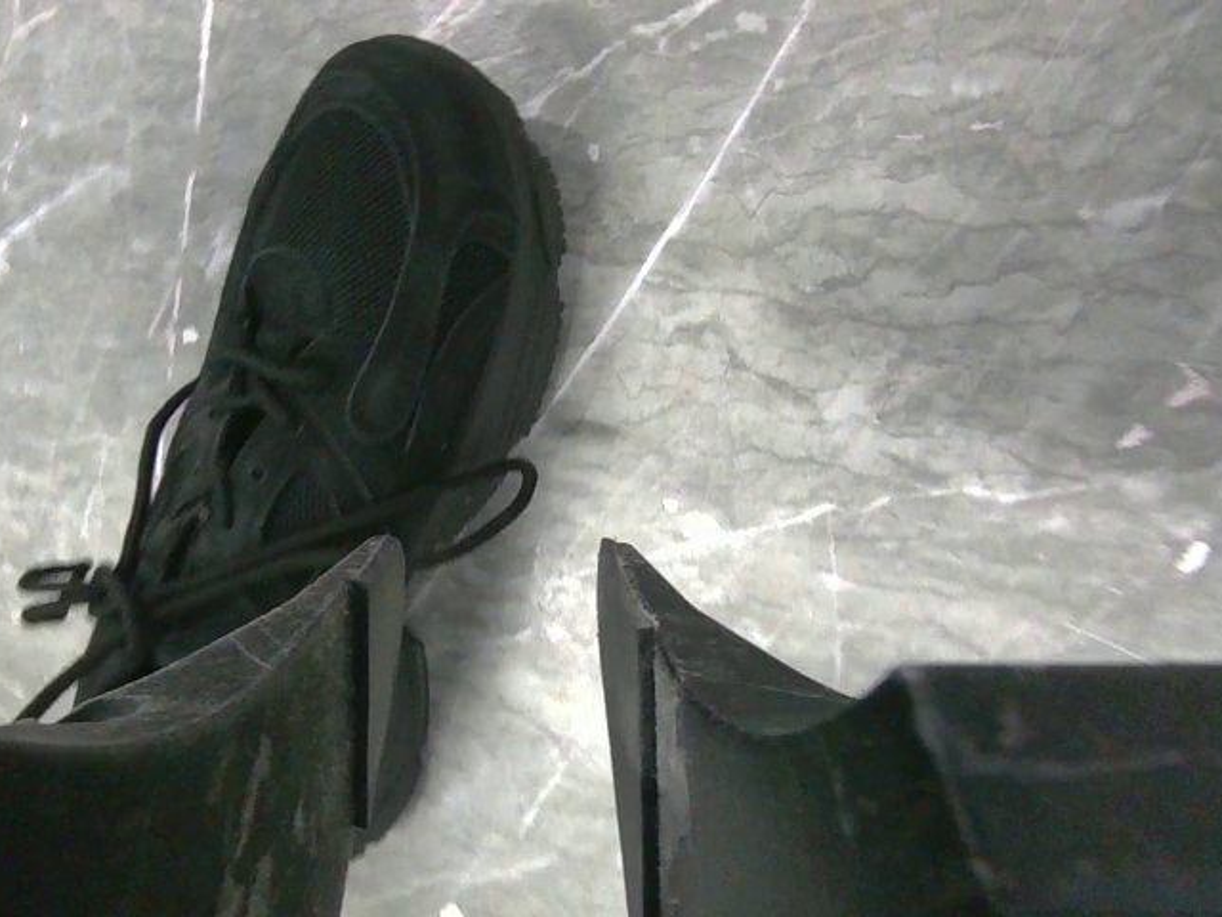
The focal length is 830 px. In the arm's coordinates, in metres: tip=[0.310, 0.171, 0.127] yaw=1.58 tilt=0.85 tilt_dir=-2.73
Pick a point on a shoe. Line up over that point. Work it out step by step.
Shoe: pixel (363, 396)
Going straight down, the gripper lands at: (669, 480)
Error right in the picture ≈ -0.063 m
Error up in the picture ≈ 0.027 m
Picture right, in the arm's axes = (cos(yaw), sin(yaw)) = (cos(1.58), sin(1.58)) = (-0.009, 1.000)
Picture up, in the arm's axes = (-sin(yaw), cos(yaw)) = (-1.000, -0.009)
Move = error right · picture right + error up · picture up = -0.063 · (-0.009, 1.000) + 0.027 · (-1.000, -0.009) = (-0.026, -0.063) m
Target = tip + move = (0.310, 0.171) + (-0.026, -0.063) = (0.284, 0.108) m
Length of the move = √((-0.026)² + (-0.063)²) = 0.068 m
Lined up already (within 0.02 m)? 0.068 ≥ 0.02, so no
